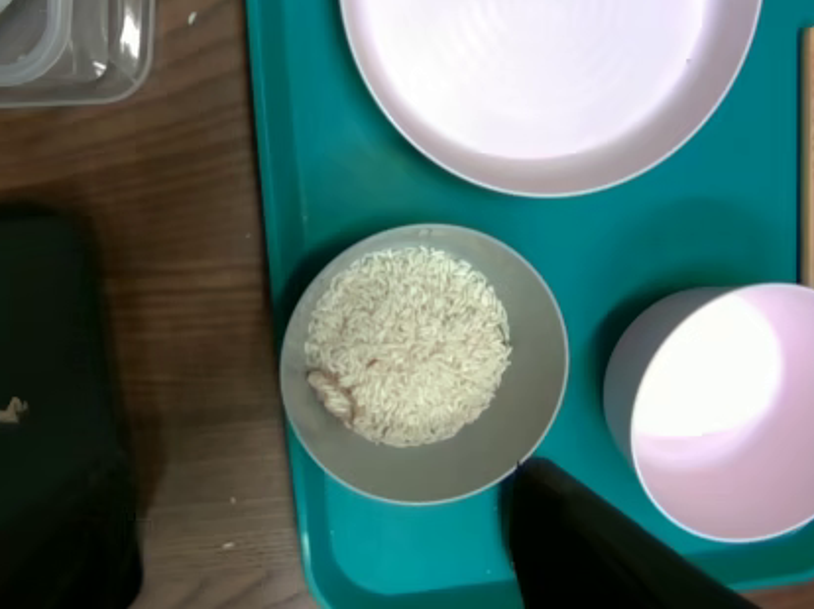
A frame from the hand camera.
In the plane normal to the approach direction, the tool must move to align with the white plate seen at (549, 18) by 10 cm right and 4 cm up.
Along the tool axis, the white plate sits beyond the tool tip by 24 cm.
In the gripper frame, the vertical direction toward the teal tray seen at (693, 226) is down.
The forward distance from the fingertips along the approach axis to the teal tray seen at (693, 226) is 22 cm.
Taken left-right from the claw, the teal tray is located 18 cm right.
